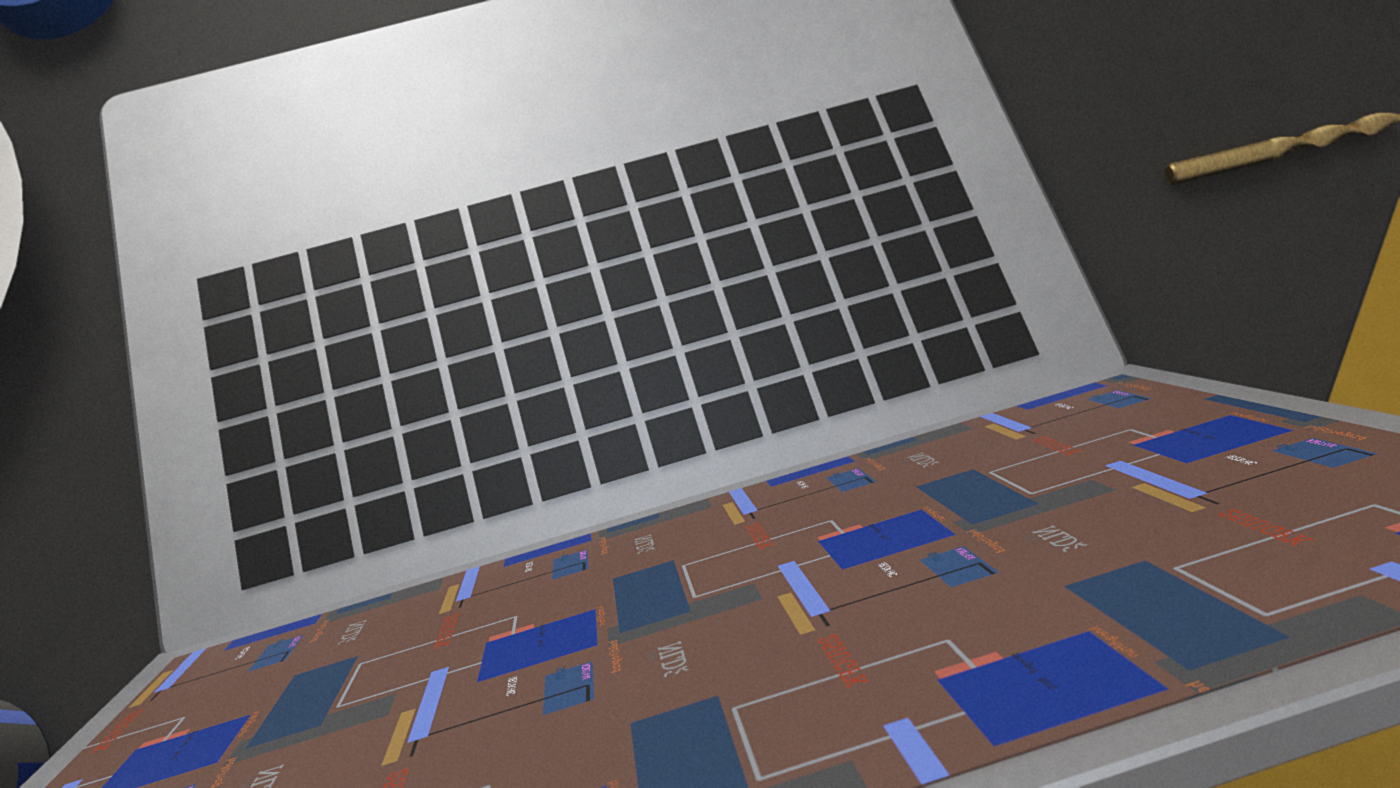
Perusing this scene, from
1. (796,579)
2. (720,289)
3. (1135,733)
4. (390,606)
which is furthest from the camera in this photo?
(720,289)

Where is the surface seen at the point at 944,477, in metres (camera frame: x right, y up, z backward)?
(0.064, -0.022, -0.268)

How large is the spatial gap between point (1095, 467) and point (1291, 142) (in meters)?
0.202

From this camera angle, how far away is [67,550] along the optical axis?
0.331 m

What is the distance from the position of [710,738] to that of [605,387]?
0.588 ft

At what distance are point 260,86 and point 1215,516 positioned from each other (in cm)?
34.7

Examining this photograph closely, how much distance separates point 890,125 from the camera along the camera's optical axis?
1.198 feet

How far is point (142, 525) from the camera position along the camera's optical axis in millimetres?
334

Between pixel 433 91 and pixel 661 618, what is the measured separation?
23.8 cm

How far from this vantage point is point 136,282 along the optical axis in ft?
1.151

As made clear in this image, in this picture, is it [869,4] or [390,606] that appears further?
[869,4]

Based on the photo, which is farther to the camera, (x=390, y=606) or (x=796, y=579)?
(x=390, y=606)

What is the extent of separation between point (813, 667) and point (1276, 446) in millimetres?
122

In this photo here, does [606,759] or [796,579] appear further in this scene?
[796,579]

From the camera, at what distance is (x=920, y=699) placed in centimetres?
16.1

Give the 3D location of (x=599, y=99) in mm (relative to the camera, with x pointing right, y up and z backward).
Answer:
(-37, 108, -373)

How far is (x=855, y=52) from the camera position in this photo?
378mm

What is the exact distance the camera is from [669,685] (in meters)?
0.190

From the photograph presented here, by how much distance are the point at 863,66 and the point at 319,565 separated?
0.255 m

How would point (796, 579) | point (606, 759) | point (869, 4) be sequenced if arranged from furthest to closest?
point (869, 4), point (796, 579), point (606, 759)

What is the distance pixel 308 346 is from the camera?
0.341 m

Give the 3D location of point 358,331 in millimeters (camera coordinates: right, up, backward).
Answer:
(-115, 21, -343)

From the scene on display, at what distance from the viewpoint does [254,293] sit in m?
0.348
